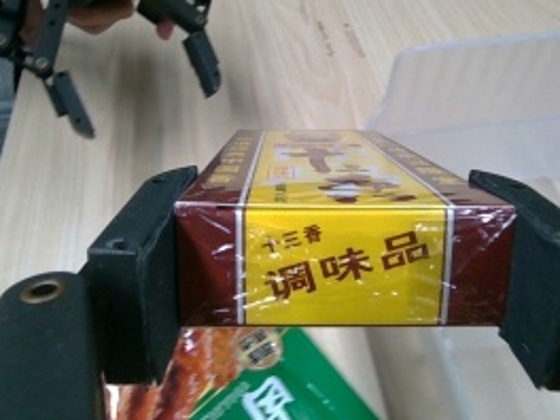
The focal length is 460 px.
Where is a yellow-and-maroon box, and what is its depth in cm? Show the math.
Pixel: (338, 234)
Edges: (179, 228), (512, 228)
Size in pixels = 512 − 179 = 333 px
Actual size ≈ 5.7 cm
Depth = focal length × actual size ÷ size in pixels = 460 × 5.7 ÷ 333 = 7.9 cm
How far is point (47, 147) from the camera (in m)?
0.339
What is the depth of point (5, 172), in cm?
32.4
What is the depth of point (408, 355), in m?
0.248
